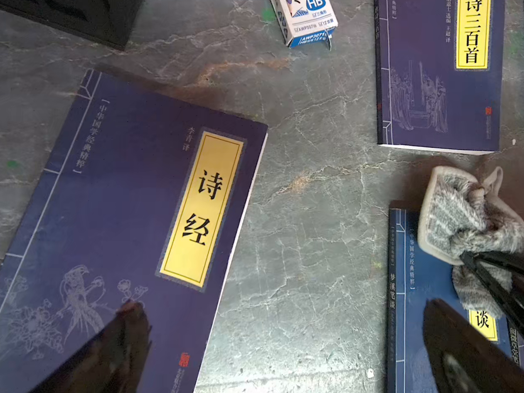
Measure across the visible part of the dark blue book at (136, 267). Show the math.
True size ≈ 12.6 cm
Edges: (17, 229), (220, 294)
Apparent size = √((220 - 17)² + (294 - 229)²) = 213 px
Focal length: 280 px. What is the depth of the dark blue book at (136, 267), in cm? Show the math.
Depth = focal length × true size / apparent size = 280 × 12.6 / 213 = 16.6 cm
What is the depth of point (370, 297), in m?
0.246
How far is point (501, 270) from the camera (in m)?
0.242
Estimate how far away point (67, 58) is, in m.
0.197
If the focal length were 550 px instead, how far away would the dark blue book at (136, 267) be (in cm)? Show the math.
Depth = focal length × true size / apparent size = 550 × 12.6 / 213 = 32.5 cm
